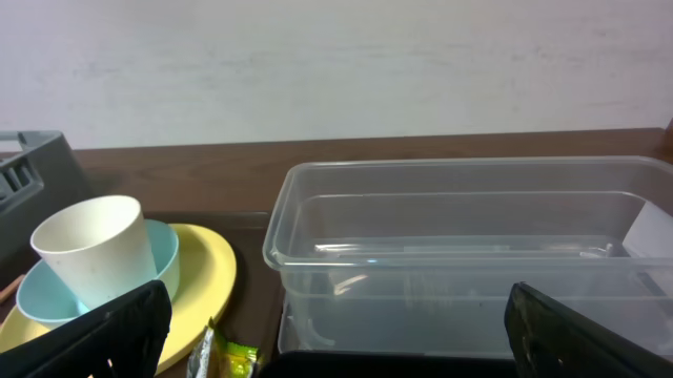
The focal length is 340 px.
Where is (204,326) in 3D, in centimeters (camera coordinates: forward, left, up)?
(27.1, 10.3, -11.1)

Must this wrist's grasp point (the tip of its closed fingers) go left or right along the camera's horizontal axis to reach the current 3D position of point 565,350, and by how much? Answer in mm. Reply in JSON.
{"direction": "right", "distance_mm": 51}

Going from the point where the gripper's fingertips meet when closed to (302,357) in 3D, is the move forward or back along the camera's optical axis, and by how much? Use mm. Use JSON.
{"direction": "forward", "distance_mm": 122}

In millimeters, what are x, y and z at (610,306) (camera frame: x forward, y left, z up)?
(218, -179, -76)

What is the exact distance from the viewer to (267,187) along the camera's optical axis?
0.483 metres

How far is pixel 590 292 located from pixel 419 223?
0.152 m

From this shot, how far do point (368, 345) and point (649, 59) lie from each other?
61.6 cm

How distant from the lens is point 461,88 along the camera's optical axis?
0.555m

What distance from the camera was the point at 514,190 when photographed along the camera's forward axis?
12.29 inches

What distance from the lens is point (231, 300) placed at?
1.002 ft

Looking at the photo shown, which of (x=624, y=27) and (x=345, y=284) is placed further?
(x=624, y=27)

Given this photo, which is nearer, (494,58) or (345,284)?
(345,284)

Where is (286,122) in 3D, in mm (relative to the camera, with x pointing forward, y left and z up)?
(599, 82, 115)

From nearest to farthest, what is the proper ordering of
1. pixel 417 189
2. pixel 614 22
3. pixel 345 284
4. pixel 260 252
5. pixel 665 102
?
pixel 345 284
pixel 417 189
pixel 260 252
pixel 614 22
pixel 665 102

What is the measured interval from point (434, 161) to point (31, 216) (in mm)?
444

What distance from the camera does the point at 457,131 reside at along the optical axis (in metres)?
0.592

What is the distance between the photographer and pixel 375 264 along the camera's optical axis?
0.653ft

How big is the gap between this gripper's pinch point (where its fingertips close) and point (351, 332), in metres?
0.171

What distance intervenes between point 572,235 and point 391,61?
35.1 centimetres

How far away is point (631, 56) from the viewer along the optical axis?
517 millimetres

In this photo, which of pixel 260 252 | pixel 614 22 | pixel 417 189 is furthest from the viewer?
pixel 614 22

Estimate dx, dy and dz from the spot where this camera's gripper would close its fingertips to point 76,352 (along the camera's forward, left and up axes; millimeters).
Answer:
(-35, 45, 6)

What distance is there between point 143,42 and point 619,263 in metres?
0.643

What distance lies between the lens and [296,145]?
1.969ft

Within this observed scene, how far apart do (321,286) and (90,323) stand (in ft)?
0.542

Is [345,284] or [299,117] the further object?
[299,117]

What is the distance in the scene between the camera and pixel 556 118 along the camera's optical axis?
22.52 inches
